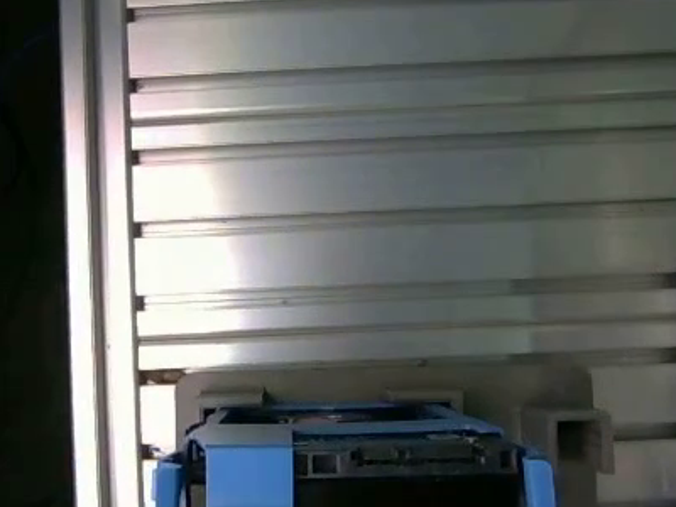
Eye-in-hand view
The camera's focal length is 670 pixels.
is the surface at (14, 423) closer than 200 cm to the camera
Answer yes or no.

yes

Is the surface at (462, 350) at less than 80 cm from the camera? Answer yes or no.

yes

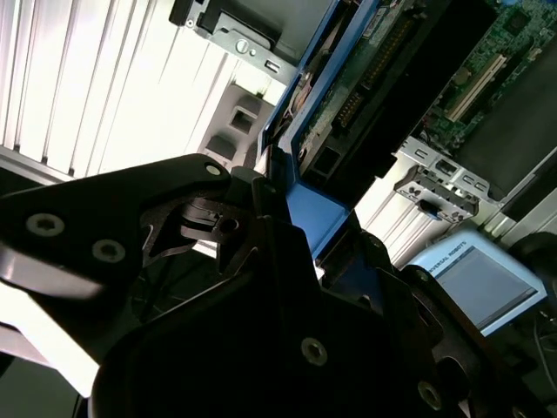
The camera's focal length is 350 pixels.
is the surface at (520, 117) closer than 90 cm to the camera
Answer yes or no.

yes

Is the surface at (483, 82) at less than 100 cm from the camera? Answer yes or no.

yes

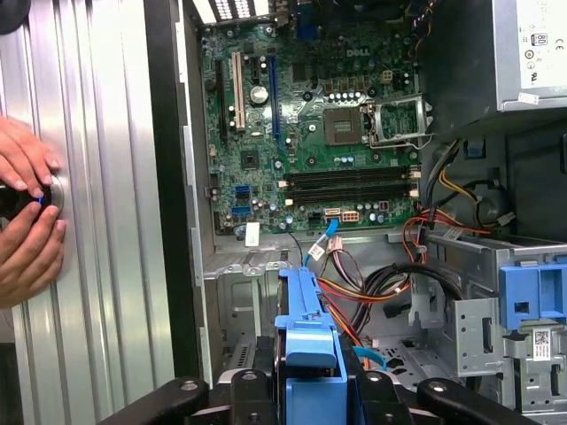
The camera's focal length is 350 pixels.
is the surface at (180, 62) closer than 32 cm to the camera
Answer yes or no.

yes

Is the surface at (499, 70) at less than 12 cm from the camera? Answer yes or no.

no

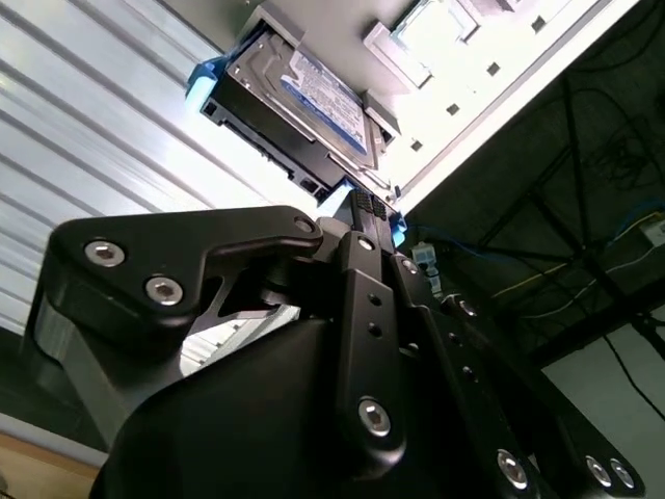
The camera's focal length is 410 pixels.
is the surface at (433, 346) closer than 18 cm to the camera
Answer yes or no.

yes

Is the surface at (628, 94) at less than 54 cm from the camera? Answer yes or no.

no

